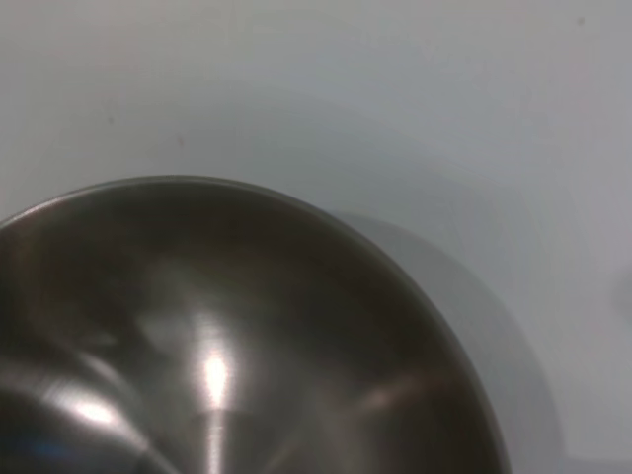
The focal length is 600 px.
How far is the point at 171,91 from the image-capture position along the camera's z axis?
310mm

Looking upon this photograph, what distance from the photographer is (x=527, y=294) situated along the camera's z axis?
246 millimetres

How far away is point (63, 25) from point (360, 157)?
191 millimetres

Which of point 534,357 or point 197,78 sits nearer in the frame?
point 534,357

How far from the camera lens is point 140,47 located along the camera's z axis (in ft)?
1.064

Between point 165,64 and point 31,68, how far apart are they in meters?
0.077

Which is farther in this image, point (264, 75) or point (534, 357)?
point (264, 75)

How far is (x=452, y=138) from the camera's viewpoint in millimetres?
279

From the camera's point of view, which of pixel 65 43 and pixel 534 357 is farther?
pixel 65 43

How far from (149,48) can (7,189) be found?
103 millimetres

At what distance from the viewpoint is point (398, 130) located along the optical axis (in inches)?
11.32

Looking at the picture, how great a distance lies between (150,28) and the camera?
329mm

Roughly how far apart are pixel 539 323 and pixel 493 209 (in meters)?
0.052

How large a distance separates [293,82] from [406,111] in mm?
60

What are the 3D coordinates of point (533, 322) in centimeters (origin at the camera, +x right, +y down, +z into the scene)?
(8.5, 3.4, 24.2)

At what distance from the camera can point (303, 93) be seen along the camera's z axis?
11.92 inches

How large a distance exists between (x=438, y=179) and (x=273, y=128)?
85 millimetres

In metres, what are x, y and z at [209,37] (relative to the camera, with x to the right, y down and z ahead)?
(-0.060, -0.107, 0.321)

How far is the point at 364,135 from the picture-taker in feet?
0.947

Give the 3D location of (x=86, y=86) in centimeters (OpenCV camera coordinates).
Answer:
(-12.5, -8.0, 31.8)

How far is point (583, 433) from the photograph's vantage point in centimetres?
22.7
